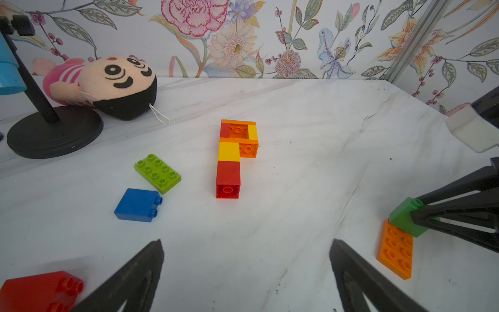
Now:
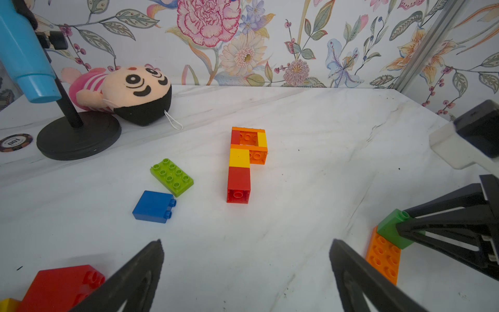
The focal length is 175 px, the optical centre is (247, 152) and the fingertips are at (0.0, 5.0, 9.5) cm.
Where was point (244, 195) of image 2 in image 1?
[234, 190]
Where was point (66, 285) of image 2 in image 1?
[36, 294]
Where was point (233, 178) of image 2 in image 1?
[222, 173]
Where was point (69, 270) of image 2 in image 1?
[39, 277]
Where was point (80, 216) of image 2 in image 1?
[56, 218]
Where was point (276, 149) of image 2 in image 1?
[268, 142]
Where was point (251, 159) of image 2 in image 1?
[241, 152]
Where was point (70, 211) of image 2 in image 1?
[45, 213]
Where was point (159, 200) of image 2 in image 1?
[144, 198]
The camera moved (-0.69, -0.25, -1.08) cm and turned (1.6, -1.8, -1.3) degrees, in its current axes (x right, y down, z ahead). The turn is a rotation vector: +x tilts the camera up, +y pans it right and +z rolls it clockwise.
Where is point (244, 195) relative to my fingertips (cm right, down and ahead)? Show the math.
Same point in image 1: (234, 190)
Lens distortion: small
With the camera's turn undone = (234, 190) rotated by (-1.6, 1.8, 1.3) degrees = (239, 195)
Parallax in x = 239 - 244 = -5 px, too small to triangulate
Estimated depth ≈ 25.2 cm
Right of the camera ≈ -0.4 cm
Down from the camera ≈ 5.8 cm
From the fingertips = (right, down, depth) - fingertips = (-0.4, 5.8, 25.2) - (0.0, 5.0, 9.5) = (-0.4, 0.8, 15.7) cm
If I closed now, would that point be between the fingertips? no
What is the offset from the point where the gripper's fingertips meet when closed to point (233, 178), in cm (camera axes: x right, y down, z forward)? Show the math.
Same point in image 1: (222, 173)
Lens distortion: small
With the camera's turn undone = (222, 173) rotated by (-1.6, 1.8, 1.3) degrees = (227, 177)
Parallax in x = 227 - 233 = -6 px, too small to triangulate
Estimated depth ≈ 24.6 cm
Right of the camera ≈ -1.9 cm
Down from the camera ≈ 3.5 cm
From the fingertips = (right, down, depth) - fingertips = (-1.9, 3.5, 24.6) - (0.0, 5.0, 9.5) = (-1.9, -1.5, 15.1) cm
If I closed now, would that point be between the fingertips? no
